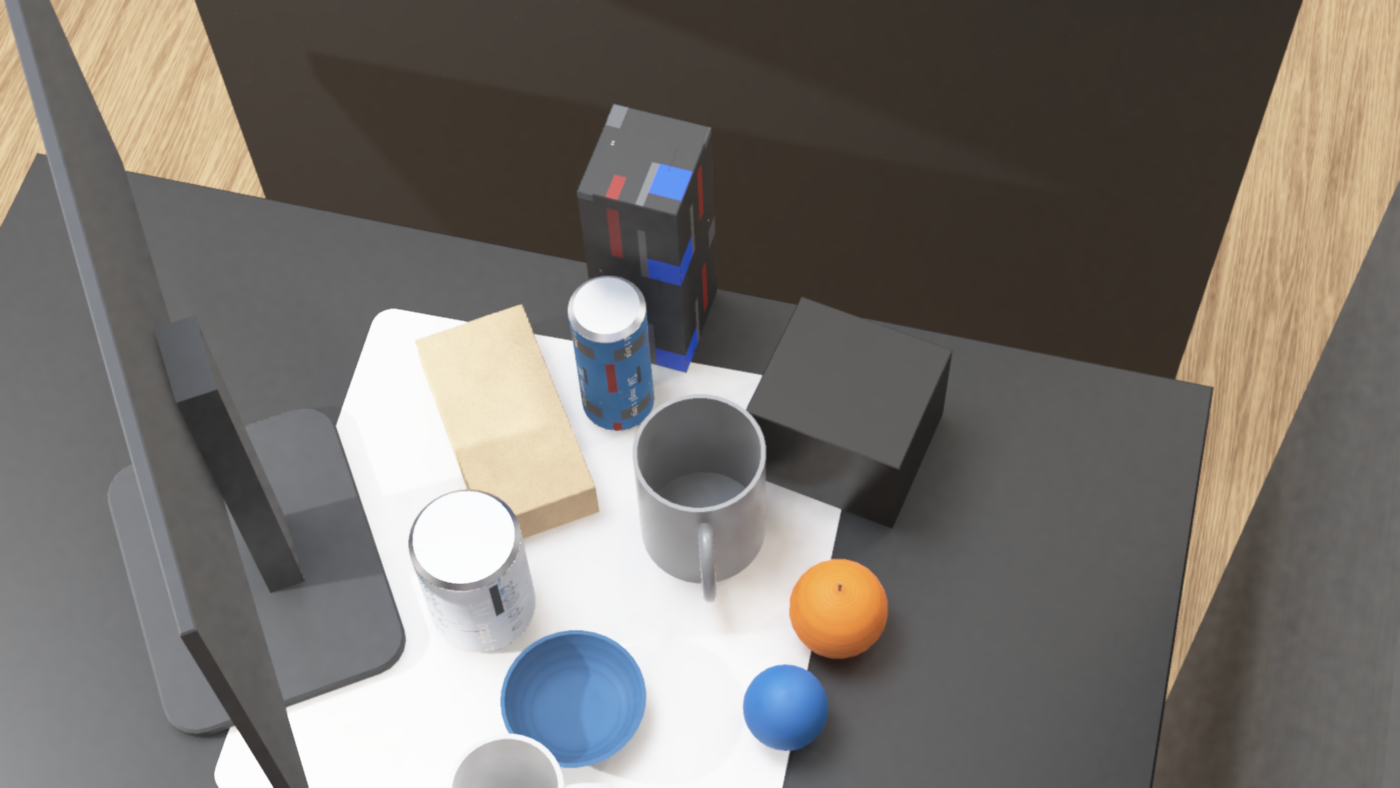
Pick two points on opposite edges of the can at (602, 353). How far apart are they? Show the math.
Real span ≈ 5.1 cm
Edge pixels: (575, 357), (649, 349)
Span in the image = √((649 − 575)² + (357 − 349)²) = 74 px
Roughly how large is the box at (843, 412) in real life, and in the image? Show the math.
Real span ≈ 13.2 cm
Edge pixels: (812, 497), (877, 324)
Span in the image = √((877 − 812)² + (497 − 324)²) = 185 px
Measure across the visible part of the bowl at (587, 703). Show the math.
Real span ≈ 9.4 cm
Edge pixels: (517, 657), (633, 734)
Span in the image = √((633 − 517)² + (734 − 657)²) = 139 px
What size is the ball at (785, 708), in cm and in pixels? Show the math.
Real span ≈ 5.6 cm
Edge pixels: (785, 664), (785, 750)
Span in the image = 750 − 664 = 86 px
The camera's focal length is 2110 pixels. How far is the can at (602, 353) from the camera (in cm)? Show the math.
Depth = focal length × real span ÷ span in the image = 2110 × 5.1 ÷ 74 = 145.4 cm
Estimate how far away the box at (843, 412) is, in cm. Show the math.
Depth = focal length × real span ÷ span in the image = 2110 × 13.2 ÷ 185 = 150.6 cm
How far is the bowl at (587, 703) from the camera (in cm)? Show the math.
Depth = focal length × real span ÷ span in the image = 2110 × 9.4 ÷ 139 = 142.7 cm
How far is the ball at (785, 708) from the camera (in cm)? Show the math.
Depth = focal length × real span ÷ span in the image = 2110 × 5.6 ÷ 86 = 137.4 cm
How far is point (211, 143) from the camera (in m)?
2.58
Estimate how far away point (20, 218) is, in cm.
164.4
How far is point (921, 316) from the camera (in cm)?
208.9
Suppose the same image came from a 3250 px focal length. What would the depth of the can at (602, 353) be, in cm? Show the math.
Depth = focal length × real span ÷ span in the image = 3250 × 5.1 ÷ 74 = 224.0 cm
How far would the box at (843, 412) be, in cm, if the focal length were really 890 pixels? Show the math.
Depth = focal length × real span ÷ span in the image = 890 × 13.2 ÷ 185 = 63.5 cm
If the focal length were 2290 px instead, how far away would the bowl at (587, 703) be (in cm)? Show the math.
Depth = focal length × real span ÷ span in the image = 2290 × 9.4 ÷ 139 = 154.9 cm
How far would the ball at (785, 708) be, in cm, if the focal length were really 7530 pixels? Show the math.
Depth = focal length × real span ÷ span in the image = 7530 × 5.6 ÷ 86 = 490.3 cm
